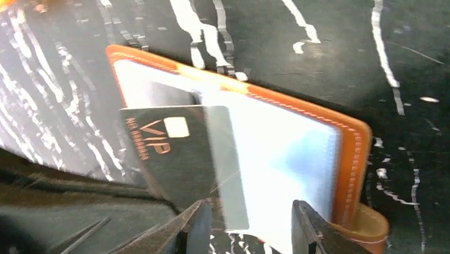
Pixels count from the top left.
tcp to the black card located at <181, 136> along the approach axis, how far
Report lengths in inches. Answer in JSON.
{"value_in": 1.5}
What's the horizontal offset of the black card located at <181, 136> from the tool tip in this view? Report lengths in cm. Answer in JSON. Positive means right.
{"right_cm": -3.3}
